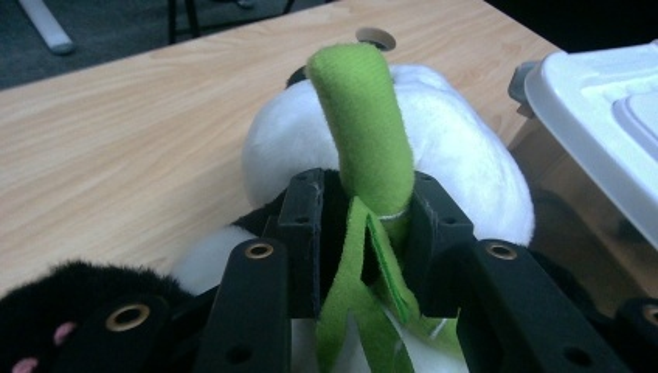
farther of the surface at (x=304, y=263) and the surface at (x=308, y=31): surface at (x=308, y=31)
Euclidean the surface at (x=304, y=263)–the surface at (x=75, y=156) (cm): 24.5
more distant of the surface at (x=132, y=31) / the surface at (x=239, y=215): surface at (x=132, y=31)
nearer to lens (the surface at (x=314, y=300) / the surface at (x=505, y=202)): surface at (x=314, y=300)
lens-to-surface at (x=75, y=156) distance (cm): 24.2
